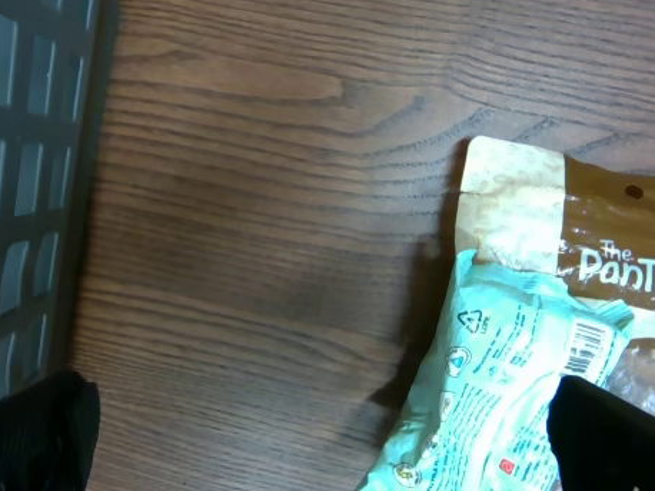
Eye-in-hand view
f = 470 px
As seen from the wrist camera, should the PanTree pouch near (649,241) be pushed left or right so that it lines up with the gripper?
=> left
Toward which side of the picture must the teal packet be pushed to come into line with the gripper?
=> left
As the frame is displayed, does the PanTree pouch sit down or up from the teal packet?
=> up
